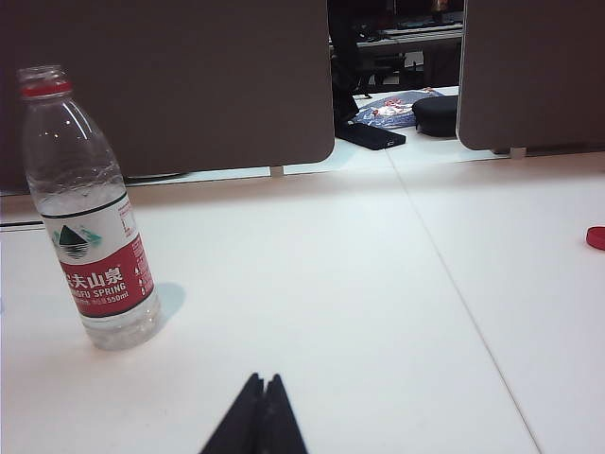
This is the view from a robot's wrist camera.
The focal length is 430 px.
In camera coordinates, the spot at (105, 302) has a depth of 0.343 metres.
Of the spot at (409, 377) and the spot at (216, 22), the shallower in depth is the spot at (409, 377).
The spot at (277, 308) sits 0.401 metres from the camera.
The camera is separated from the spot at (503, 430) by 0.268 metres.
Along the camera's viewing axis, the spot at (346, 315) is 0.383 metres out.
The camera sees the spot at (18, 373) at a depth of 0.353 metres.
